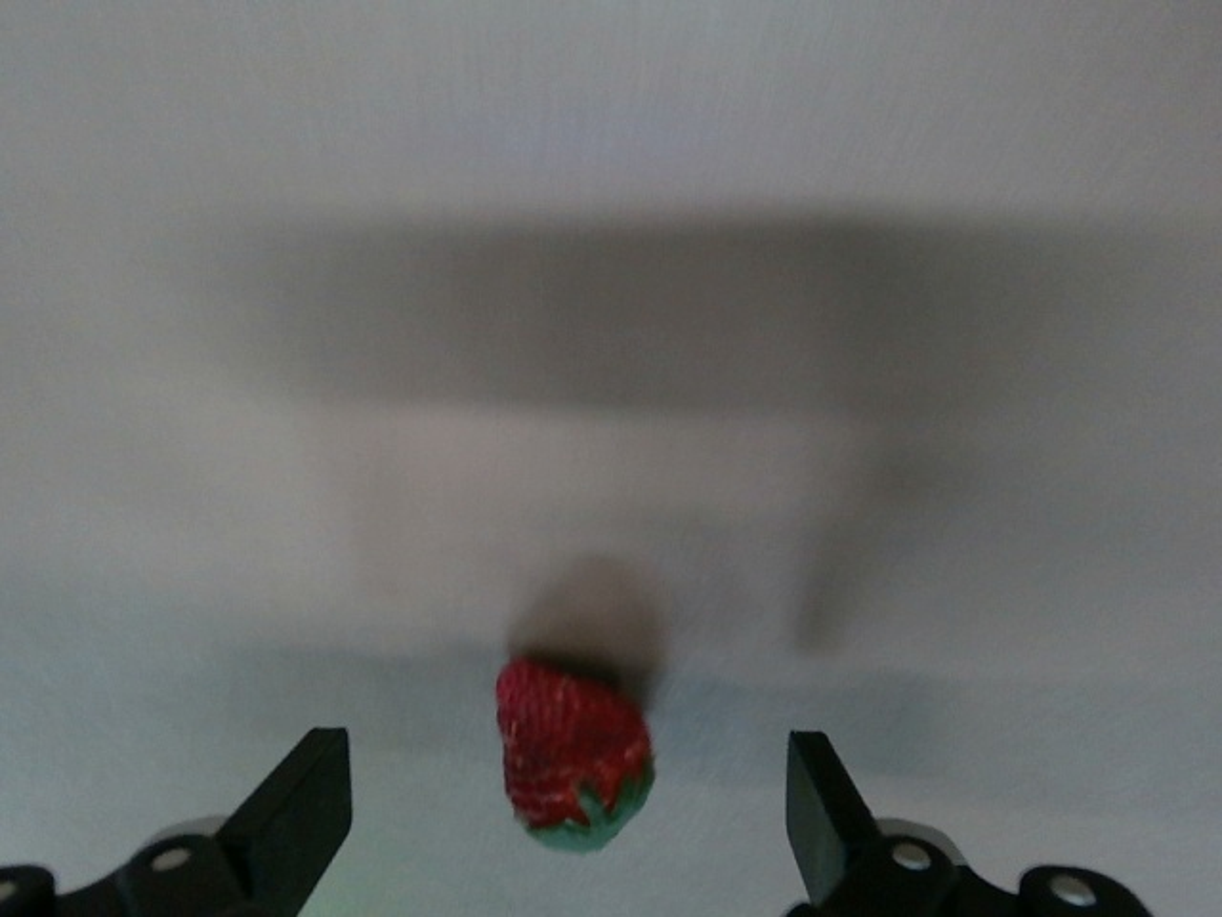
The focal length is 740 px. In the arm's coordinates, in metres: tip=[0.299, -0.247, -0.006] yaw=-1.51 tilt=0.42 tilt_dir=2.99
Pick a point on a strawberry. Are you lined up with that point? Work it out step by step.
Strawberry: pixel (569, 751)
Going straight down, the gripper lands at: (570, 746)
Gap right in the image ≈ 0.002 m
Gap up in the image ≈ 0.009 m
Image right, in the arm's axes = (cos(yaw), sin(yaw)) = (cos(-1.51), sin(-1.51)) = (0.061, -0.998)
Image up, in the arm's axes = (-sin(yaw), cos(yaw)) = (0.998, 0.061)
Move = gap right * image right + gap up * image up = 0.002 * (0.061, -0.998) + 0.009 * (0.998, 0.061) = (0.009, -0.001) m
Target = tip + move = (0.299, -0.247) + (0.009, -0.001) = (0.308, -0.248) m
Length of the move = sqrt(0.009^2 + (-0.001)^2) = 0.009 m
Lined up (within 0.02 m)? 0.009 < 0.02, so yes
